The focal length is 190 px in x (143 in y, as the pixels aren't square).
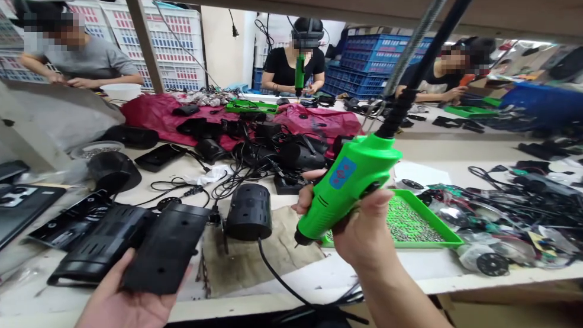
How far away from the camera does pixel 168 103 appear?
0.709 meters

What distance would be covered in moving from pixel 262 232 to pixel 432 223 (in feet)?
1.171

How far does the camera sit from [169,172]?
42.8 cm

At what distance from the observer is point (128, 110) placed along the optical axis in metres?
0.531

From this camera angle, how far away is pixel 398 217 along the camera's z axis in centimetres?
45.3

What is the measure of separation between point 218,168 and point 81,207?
0.832 ft

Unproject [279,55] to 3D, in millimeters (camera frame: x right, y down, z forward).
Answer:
(-76, -959, 1154)

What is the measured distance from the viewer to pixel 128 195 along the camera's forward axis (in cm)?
34.5

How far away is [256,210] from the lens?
30.5 centimetres

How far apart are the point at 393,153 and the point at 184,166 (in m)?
0.473

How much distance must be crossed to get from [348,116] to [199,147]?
0.683 m

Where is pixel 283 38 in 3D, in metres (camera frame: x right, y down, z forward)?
(-0.062, -1.381, 1.423)

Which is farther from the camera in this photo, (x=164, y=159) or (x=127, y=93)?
(x=127, y=93)

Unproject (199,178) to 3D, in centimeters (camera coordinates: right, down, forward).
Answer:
(-19.8, 4.3, 38.0)

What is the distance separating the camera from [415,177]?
2.044 ft

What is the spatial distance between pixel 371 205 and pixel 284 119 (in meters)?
0.649

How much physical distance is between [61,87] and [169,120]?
12.66 inches

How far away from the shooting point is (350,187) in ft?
0.528

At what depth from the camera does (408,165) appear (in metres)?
0.677
